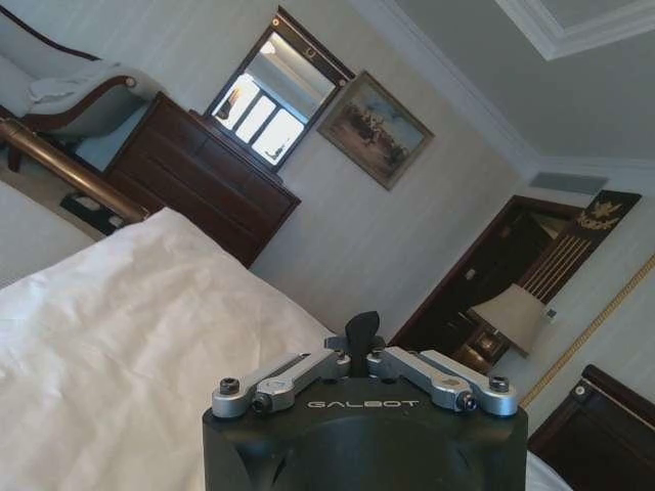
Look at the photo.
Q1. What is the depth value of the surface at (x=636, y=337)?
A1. About 2.04 m

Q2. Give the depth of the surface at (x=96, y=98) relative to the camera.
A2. About 2.29 m

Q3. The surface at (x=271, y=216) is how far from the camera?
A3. About 2.90 m

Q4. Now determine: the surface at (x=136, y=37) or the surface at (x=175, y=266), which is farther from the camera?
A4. The surface at (x=136, y=37)

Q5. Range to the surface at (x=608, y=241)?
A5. About 2.54 m

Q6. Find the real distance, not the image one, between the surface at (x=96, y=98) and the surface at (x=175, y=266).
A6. About 1.82 m

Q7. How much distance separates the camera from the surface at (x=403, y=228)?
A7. About 3.60 m

